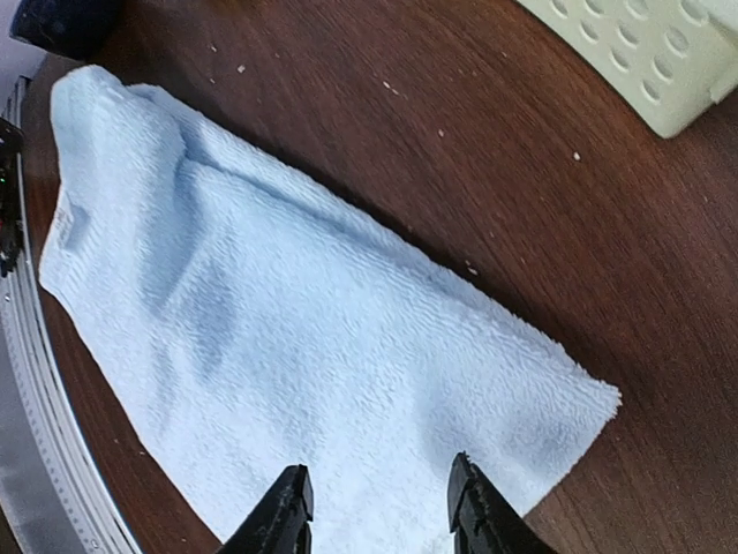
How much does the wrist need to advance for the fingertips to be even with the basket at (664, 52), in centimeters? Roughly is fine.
3 centimeters.
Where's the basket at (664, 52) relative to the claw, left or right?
Right.
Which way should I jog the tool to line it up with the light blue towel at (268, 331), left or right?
Left.
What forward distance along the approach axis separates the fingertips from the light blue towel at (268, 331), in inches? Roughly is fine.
3 inches.
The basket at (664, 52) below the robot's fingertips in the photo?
No.
